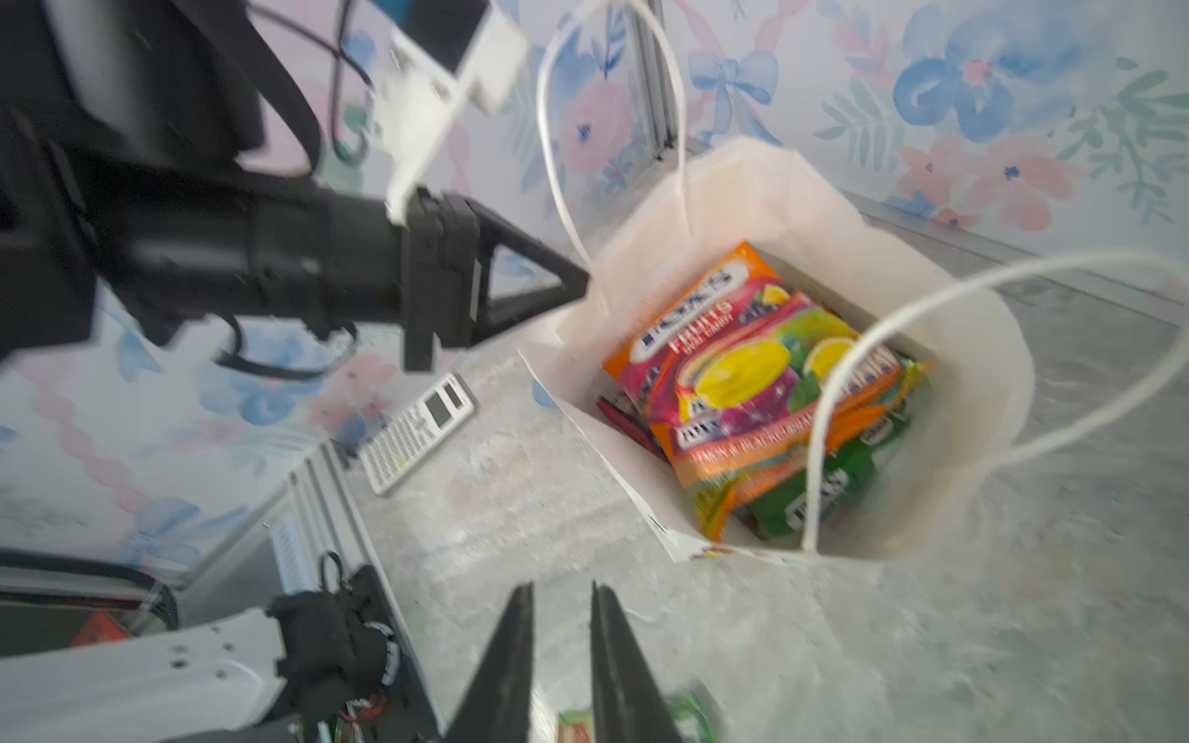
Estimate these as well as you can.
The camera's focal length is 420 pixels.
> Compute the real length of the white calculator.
around 6.8 in
